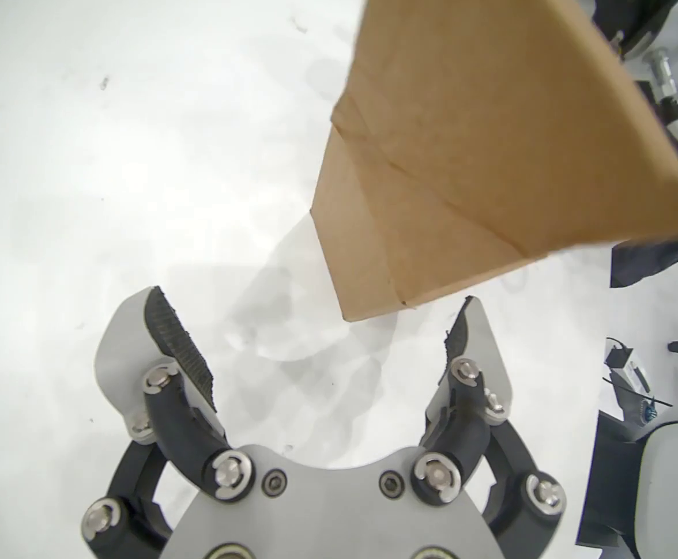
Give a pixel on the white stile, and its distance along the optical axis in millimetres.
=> I don't see a white stile.
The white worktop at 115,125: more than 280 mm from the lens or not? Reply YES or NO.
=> NO
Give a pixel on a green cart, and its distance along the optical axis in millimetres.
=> I don't see the green cart anywhere in the frame.
